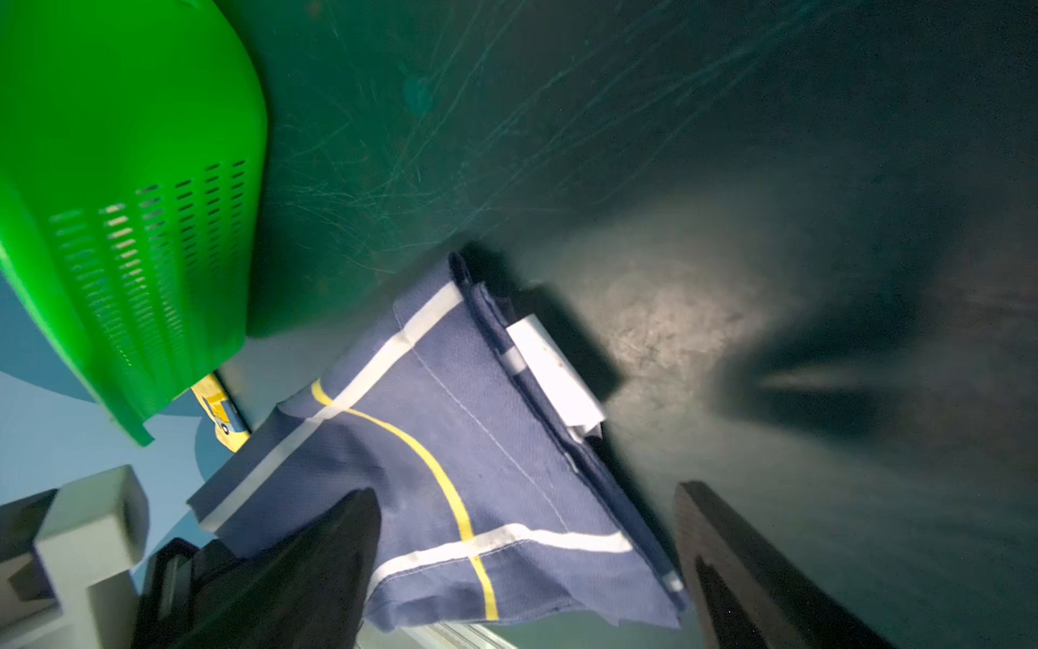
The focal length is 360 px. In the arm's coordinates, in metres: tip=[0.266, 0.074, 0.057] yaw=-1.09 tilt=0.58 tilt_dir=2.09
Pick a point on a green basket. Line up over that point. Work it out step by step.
Green basket: pixel (135, 113)
Spot straight below the gripper: (586, 419)
Offset right in the image ~ -0.151 m
Offset up in the image ~ 0.088 m
Image right, in the arm's axes = (cos(yaw), sin(yaw)) = (cos(-1.09), sin(-1.09)) = (0.462, -0.887)
Image up, in the arm's axes = (-sin(yaw), cos(yaw)) = (0.887, 0.462)
Move = offset right * image right + offset up * image up = -0.151 * (0.462, -0.887) + 0.088 * (0.887, 0.462) = (0.008, 0.175) m
Goal = tip + move = (0.266, 0.074) + (0.008, 0.175) = (0.274, 0.249) m
Length of the move = sqrt(0.008**2 + 0.175**2) = 0.175 m
Lined up before moving (within 0.02 m)? 0.175 >= 0.02, so no
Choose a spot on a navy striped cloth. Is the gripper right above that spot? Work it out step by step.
Navy striped cloth: pixel (517, 537)
Spot straight below the gripper: (586, 419)
Offset right in the image ~ -0.027 m
Offset up in the image ~ -0.085 m
Image right, in the arm's axes = (cos(yaw), sin(yaw)) = (cos(-1.09), sin(-1.09)) = (0.462, -0.887)
Image up, in the arm's axes = (-sin(yaw), cos(yaw)) = (0.887, 0.462)
Move = offset right * image right + offset up * image up = -0.027 * (0.462, -0.887) + (-0.085) * (0.887, 0.462) = (-0.088, -0.015) m
Goal = tip + move = (0.266, 0.074) + (-0.088, -0.015) = (0.178, 0.059) m
Length of the move = sqrt((-0.088)**2 + (-0.015)**2) = 0.089 m
Lined up (within 0.02 m)? 0.089 >= 0.02, so no
